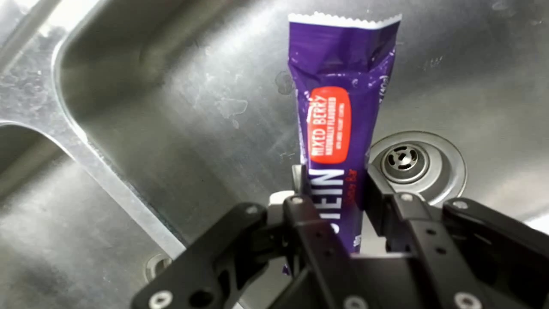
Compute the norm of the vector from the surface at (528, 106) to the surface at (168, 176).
About 33.6 centimeters apart.
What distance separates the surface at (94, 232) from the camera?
About 46.8 centimeters from the camera.
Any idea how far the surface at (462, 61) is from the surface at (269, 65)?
I'd say 17.5 centimeters.
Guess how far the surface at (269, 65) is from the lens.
Its depth is about 31.2 centimeters.
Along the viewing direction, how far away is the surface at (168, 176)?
Depth: 29.3 centimeters.
